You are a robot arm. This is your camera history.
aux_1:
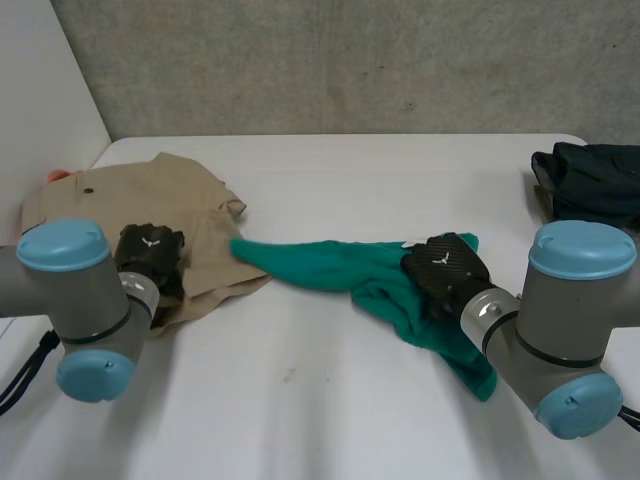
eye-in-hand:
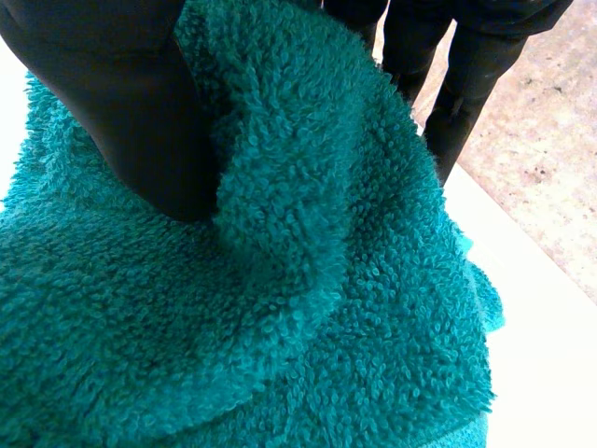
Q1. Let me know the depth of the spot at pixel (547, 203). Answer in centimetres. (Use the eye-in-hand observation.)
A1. 54.8 centimeters

